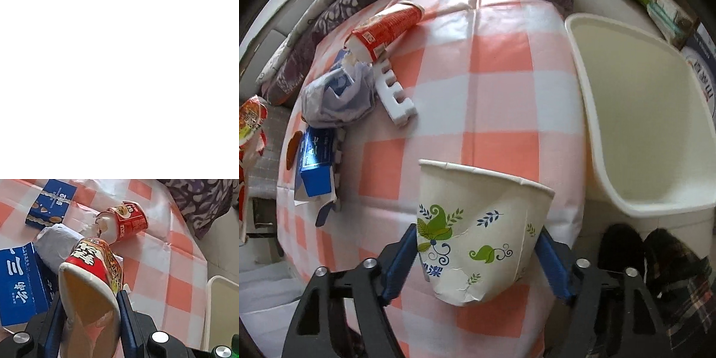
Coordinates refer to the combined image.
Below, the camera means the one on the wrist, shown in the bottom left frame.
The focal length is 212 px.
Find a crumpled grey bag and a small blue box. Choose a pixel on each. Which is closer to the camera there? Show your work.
Crumpled grey bag: at (54, 242), depth ≈ 24.8 cm
Small blue box: at (51, 205), depth ≈ 34.3 cm
Compare the depths: 24.8 < 34.3
Closer to the camera: crumpled grey bag
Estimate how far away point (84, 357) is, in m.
0.099
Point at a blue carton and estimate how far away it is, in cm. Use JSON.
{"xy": [20, 283], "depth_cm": 23.4}
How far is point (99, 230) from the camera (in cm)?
31.0
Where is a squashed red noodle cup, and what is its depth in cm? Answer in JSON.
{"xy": [92, 294], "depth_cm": 9.0}
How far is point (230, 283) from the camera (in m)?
0.390
